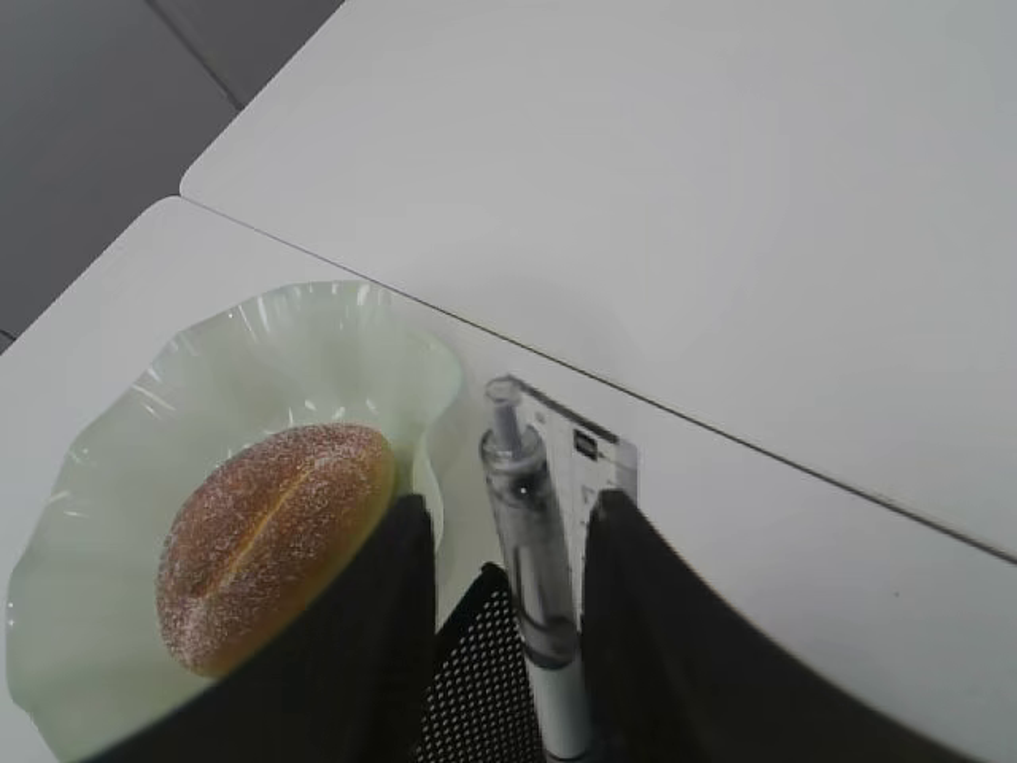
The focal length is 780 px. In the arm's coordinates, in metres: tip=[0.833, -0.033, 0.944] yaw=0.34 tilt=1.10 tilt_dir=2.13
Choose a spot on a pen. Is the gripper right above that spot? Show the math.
Pen: pixel (533, 565)
Where the gripper would land: (504, 514)
Gap right in the image ≈ 0.005 m
Gap up in the image ≈ -0.009 m
Image right, in the arm's axes = (cos(yaw), sin(yaw)) = (cos(0.34), sin(0.34)) = (0.943, 0.333)
Image up, in the arm's axes = (-sin(yaw), cos(yaw)) = (-0.333, 0.943)
Move = gap right · image right + gap up · image up = 0.005 · (0.943, 0.333) + (-0.009) · (-0.333, 0.943) = (0.008, -0.007) m
Target = tip + move = (0.833, -0.033) + (0.008, -0.007) = (0.841, -0.040) m
Distance to move = √(0.008² + (-0.007)²) = 0.011 m
Lined up (within 0.02 m)? 0.011 < 0.02, so yes
